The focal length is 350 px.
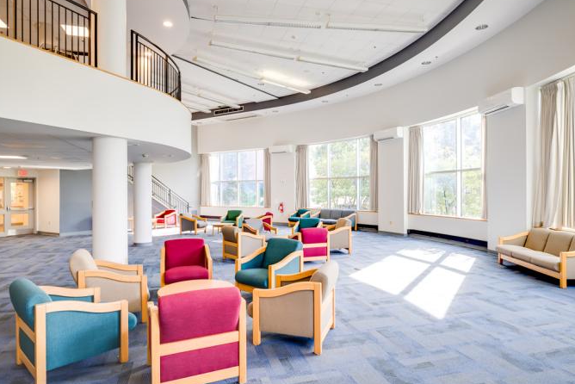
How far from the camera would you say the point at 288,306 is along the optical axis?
3479 mm

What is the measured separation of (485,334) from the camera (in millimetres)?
3796

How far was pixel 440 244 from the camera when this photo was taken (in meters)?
9.94

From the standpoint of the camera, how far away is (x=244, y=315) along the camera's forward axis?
9.42 ft

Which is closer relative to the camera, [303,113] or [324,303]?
[324,303]

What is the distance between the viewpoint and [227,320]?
2.79 meters

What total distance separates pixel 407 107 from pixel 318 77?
10.2ft

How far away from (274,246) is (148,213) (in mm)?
6258

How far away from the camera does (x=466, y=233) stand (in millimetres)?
9428

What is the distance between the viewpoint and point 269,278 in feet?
14.4

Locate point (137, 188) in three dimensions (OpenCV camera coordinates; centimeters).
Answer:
(-441, -11, 1012)

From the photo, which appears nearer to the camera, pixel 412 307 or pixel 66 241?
pixel 412 307

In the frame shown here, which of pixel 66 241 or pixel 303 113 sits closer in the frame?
pixel 66 241

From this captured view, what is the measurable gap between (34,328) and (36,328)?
1.5 inches

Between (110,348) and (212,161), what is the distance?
15.9m

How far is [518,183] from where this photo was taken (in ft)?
24.2

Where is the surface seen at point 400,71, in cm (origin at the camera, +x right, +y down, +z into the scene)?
(325, -347, 1001)

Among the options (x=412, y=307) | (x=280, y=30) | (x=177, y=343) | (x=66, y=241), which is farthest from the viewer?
(x=66, y=241)

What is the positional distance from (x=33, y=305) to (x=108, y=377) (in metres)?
0.87

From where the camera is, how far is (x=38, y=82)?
182 inches

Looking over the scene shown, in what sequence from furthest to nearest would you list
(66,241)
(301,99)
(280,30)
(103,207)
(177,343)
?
1. (301,99)
2. (66,241)
3. (280,30)
4. (103,207)
5. (177,343)

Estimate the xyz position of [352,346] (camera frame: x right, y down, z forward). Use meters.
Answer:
(0.67, 1.59, 3.53)

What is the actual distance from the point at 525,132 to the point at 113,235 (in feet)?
27.1
